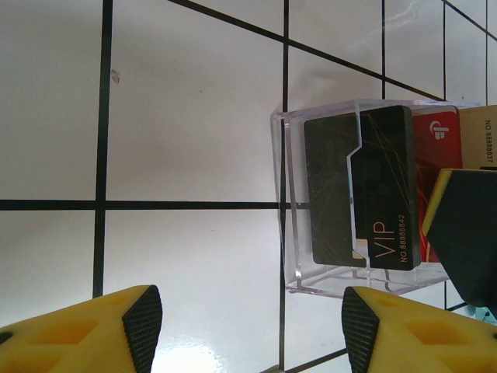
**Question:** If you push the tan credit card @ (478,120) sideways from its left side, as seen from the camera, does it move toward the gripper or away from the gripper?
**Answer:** Away from the gripper

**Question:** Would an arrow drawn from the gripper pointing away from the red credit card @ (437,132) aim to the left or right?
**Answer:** Left

